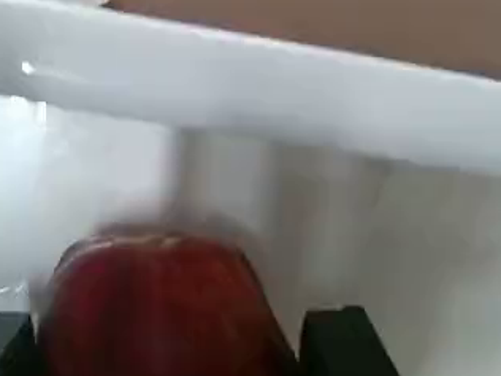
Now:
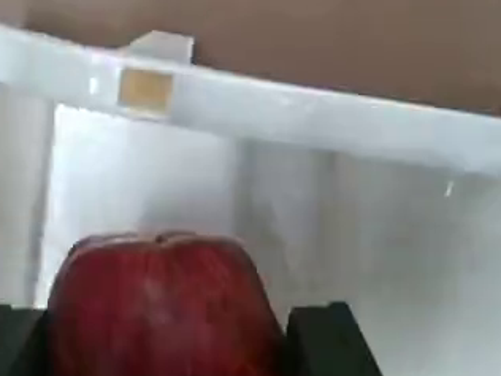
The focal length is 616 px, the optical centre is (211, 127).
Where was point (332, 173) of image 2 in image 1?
[285, 173]
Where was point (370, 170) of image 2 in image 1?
[333, 169]
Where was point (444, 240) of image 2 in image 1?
[424, 256]
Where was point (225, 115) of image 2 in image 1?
[76, 75]
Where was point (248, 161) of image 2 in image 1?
[179, 156]
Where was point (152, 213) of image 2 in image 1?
[57, 223]
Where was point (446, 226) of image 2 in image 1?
[426, 238]
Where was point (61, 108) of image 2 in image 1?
out of view
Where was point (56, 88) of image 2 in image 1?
out of view
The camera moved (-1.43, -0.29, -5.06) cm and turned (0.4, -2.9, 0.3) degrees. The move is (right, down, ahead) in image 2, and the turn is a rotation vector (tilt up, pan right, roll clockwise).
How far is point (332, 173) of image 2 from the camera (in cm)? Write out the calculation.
In image 1: (285, 173)
Lens distortion: small
Without the rotation = (285, 173) rotated by (-0.4, 2.9, -0.3) degrees = (317, 177)
Shift in x = 317 − 332 = -15 px
Pixels from centre = 317 − 211 = 106 px
Depth = (focal length × move right − pixels from centre × move ahead) ÷ shift = (616 × (-1.43) − 106 × (-5.06)) ÷ (-15) = (-880.88 − (-536.36)) ÷ (-15) = -344.52 ÷ (-15) = 23.0 cm
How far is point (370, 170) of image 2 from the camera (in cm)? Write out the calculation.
In image 1: (333, 169)
Lens distortion: small
Without the rotation = (333, 169) rotated by (-0.4, 2.9, -0.3) degrees = (366, 173)
Shift in x = 366 − 370 = -4 px, too small to triangulate
Estimated depth ≈ 23.5 cm
